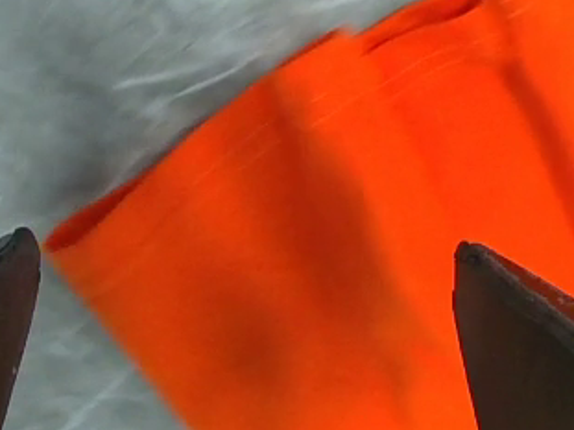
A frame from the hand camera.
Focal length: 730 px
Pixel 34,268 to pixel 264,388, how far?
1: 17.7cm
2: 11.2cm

2

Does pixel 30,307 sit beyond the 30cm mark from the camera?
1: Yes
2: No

2

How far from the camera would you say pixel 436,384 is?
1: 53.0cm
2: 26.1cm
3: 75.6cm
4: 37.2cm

2

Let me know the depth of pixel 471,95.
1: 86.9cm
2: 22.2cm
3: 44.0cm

2

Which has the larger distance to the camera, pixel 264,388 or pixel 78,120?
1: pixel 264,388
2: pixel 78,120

1

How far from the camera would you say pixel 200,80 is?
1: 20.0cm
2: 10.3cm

1

